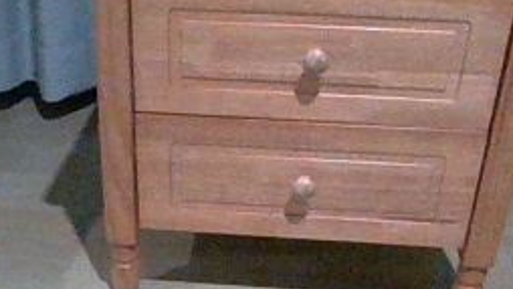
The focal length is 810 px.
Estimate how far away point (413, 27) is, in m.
0.75
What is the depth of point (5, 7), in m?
1.23
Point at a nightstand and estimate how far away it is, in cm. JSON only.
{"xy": [328, 17], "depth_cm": 74.9}
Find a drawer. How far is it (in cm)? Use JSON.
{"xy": [225, 47], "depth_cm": 77.1}
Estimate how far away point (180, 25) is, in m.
0.76
